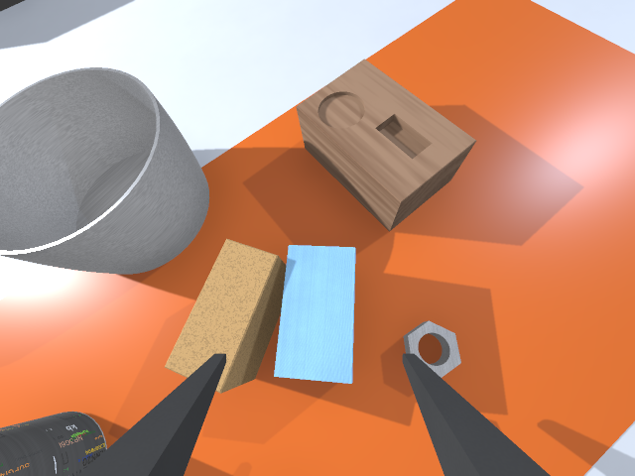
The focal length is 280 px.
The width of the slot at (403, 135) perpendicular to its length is 2.0cm.
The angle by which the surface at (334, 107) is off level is 0°.
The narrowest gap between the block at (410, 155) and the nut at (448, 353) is 7.7cm.
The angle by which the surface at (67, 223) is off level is 80°.
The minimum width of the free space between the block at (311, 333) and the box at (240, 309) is 0.5cm.
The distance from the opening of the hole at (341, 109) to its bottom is 0.3cm.
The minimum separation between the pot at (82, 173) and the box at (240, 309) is 5.6cm.
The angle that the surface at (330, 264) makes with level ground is 0°.
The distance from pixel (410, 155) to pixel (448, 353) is 14.4cm.
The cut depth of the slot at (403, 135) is 0.8cm.
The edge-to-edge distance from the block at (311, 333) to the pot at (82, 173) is 9.5cm.
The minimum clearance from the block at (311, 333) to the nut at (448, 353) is 3.8cm.
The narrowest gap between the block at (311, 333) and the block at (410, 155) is 4.5cm.
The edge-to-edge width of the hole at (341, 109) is 3.7cm.
